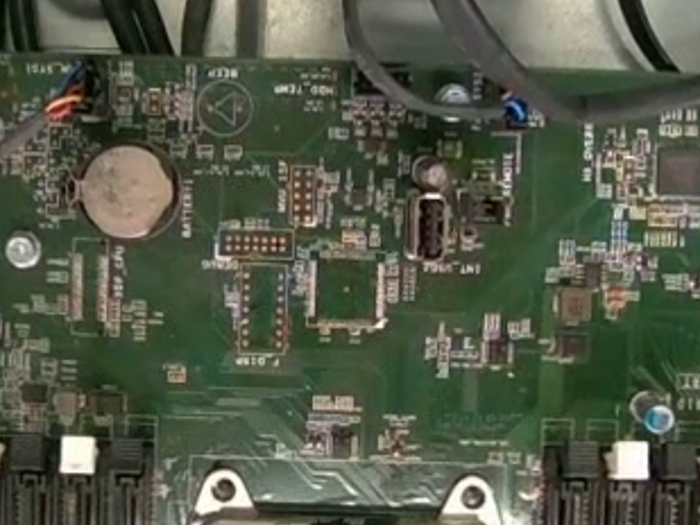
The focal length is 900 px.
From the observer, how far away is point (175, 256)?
19.9 centimetres

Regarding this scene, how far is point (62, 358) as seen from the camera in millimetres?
200

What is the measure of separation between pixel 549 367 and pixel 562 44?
0.076 metres

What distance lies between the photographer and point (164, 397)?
0.665ft

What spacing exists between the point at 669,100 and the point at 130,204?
4.62 inches

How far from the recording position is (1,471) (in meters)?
0.191

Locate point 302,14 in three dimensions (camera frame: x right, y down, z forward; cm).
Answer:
(-1.1, -5.9, 20.9)

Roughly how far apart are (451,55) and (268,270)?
0.067 m

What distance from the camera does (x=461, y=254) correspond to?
7.99 inches

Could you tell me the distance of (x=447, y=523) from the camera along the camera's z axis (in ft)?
0.678

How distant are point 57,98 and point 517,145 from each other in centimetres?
9.9

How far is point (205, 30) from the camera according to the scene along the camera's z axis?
0.208m

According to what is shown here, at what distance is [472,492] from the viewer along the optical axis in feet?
0.685

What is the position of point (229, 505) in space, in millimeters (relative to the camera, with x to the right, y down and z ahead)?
(-27, 54, 205)
